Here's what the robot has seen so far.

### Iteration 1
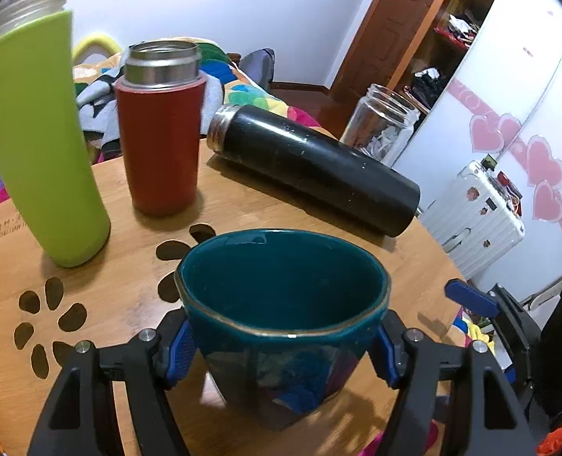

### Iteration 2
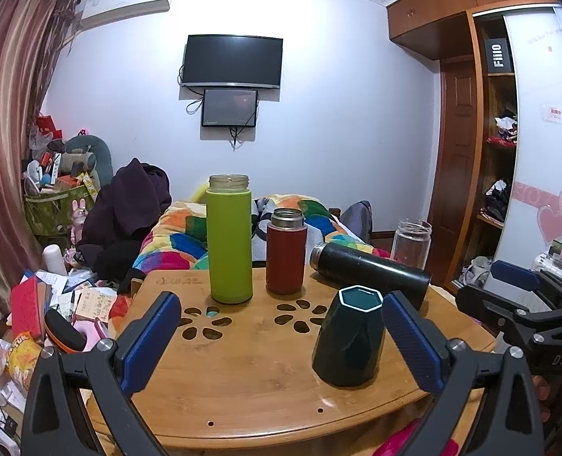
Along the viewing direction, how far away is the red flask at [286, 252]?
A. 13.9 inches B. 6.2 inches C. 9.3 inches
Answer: A
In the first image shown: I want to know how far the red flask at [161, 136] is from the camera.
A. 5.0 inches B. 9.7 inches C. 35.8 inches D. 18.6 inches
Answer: A
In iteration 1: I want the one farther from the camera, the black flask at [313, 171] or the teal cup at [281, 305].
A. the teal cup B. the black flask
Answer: B
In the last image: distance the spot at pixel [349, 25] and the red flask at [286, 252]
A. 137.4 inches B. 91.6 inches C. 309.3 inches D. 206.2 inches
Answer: B
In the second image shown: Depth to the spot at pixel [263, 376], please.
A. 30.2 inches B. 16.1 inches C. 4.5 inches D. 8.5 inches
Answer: D
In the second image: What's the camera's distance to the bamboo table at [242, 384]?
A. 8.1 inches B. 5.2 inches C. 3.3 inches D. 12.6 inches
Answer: A
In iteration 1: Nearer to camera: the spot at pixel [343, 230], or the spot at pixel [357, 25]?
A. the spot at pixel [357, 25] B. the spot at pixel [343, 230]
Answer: B
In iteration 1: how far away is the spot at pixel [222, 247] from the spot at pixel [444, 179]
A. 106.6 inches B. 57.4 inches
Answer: B
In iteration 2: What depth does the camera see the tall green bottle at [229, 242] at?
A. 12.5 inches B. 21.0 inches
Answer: A
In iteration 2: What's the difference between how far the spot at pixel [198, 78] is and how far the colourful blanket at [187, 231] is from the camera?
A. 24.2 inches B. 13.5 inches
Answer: A
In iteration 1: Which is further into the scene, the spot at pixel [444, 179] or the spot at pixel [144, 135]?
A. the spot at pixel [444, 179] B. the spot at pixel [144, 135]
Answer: A
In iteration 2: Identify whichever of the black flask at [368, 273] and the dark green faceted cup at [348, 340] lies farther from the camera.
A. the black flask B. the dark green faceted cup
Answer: A
